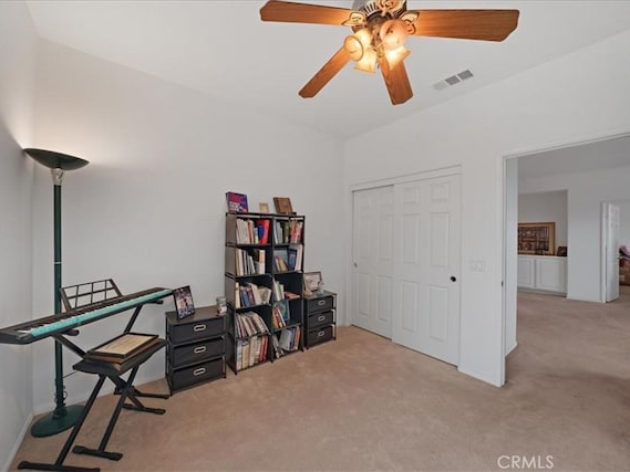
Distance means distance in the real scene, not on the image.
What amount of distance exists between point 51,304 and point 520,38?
12.9 feet

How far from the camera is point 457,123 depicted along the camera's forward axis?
113 inches

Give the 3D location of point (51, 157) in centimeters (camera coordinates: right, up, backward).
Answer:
(-165, 49, -168)

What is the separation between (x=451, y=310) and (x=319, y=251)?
5.62ft

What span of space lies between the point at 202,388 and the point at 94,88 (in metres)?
2.64

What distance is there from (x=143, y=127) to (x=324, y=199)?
7.44 ft

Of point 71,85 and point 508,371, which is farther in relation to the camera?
point 508,371

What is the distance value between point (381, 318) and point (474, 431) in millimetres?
1821

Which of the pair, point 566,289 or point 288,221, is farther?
point 566,289

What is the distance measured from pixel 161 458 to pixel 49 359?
1.23 meters

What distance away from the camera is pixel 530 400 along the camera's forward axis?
7.58 feet

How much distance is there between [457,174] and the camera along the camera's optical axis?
2903 millimetres

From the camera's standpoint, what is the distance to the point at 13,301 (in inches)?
63.9

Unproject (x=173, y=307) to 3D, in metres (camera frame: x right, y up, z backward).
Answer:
(-1.37, -0.69, -2.62)

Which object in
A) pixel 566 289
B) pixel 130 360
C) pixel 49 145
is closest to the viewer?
pixel 130 360

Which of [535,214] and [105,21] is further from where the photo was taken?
[535,214]

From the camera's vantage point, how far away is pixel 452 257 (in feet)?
9.71

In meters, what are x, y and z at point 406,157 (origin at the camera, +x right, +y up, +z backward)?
(1.08, 0.93, -3.33)

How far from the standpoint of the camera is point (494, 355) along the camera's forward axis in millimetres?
2582

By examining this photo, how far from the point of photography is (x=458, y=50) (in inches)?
84.8

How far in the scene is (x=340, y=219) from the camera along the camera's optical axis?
13.4 feet

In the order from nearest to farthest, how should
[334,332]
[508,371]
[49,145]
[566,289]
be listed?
1. [49,145]
2. [508,371]
3. [334,332]
4. [566,289]

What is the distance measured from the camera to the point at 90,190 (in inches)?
85.4
